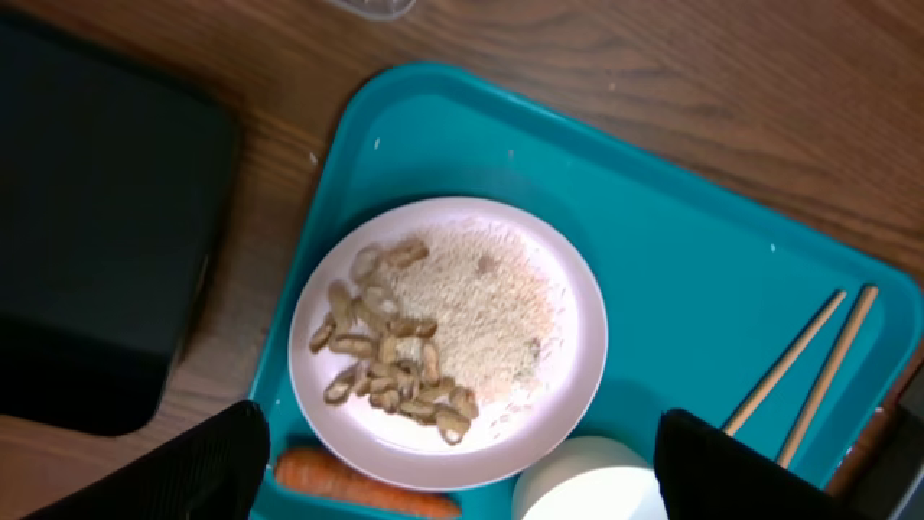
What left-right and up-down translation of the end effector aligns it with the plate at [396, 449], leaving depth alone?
Left by 1.7 inches; down by 6.6 inches.
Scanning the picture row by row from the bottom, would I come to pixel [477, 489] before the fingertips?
Yes.
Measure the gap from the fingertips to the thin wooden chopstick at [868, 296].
14.1 inches.
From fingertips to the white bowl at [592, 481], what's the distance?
8.7 inches.
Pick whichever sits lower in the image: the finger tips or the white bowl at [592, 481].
The white bowl at [592, 481].
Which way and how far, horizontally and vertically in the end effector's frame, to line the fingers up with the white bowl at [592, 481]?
Right by 3.1 inches; down by 6.6 inches.
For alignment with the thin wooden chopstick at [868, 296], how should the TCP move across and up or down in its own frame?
Right by 11.0 inches; down by 3.5 inches.
